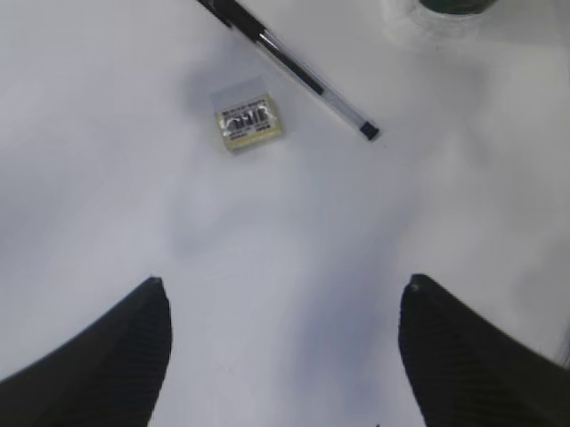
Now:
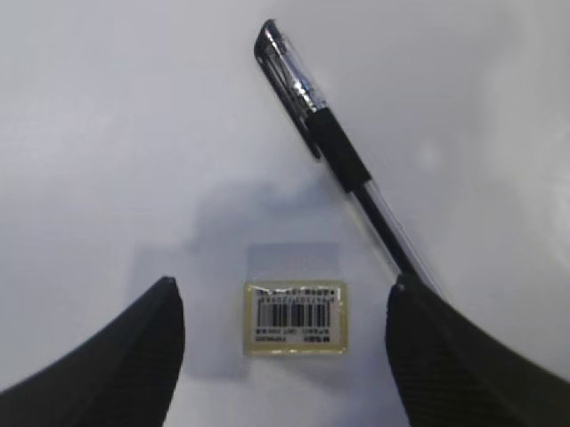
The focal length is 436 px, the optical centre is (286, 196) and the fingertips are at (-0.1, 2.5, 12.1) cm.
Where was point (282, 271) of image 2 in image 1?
[232, 98]
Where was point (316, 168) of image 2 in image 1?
[232, 34]
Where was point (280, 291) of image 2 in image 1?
[235, 109]
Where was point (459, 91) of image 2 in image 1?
out of view
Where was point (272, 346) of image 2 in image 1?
[241, 140]
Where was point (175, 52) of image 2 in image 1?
out of view
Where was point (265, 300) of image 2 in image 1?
[228, 117]
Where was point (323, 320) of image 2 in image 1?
[263, 117]
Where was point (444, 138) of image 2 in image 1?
out of view
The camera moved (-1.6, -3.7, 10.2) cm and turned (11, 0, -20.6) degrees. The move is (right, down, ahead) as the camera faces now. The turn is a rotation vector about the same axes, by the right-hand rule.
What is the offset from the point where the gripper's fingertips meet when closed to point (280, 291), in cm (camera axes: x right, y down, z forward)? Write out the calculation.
Same point in image 1: (235, 109)
Lens distortion: small
Corrected for the turn = (235, 109) rotated by (-11, 0, 20.6) degrees = (255, 180)
Shift in y = 180 - 291 = -111 px
Pixels from centre = 180 - 196 = -16 px
Depth = (focal length * move down - pixels from centre * move ahead) / shift = (436 * (-3.7) - (-16) * 10.2) / (-111) = (-1613.2 - (-163.2)) / (-111) = -1450 / (-111) = 13.1 cm
Right of the camera = (x - centre x) * depth / focal length = (280 - 286) * 13.1 / 436 = -0.2 cm
Down from the camera = (y - centre y) * depth / focal length = (291 - 196) * 13.1 / 436 = 2.9 cm
From the fingertips = (right, down, depth) - fingertips = (-0.2, 2.9, 13.1) - (-0.1, 2.5, 12.1) = (-0.1, 0.4, 1.0) cm
Between the fingers? maybe
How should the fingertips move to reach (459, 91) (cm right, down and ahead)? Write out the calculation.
Same point in image 1: out of view, so can't triangulate
Estimated depth ~ 16.0 cm
Right of the camera = (x - centre x) * depth / focal length = (459 - 286) * 16.0 / 436 = 6.3 cm
Down from the camera = (y - centre y) * depth / focal length = (91 - 196) * 16.0 / 436 = -3.9 cm
From the fingertips = (right, down, depth) - fingertips = (6.3, -3.9, 16.0) - (-0.1, 2.5, 12.1) = (6.4, -6.4, 3.9) cm
Between the fingers? no
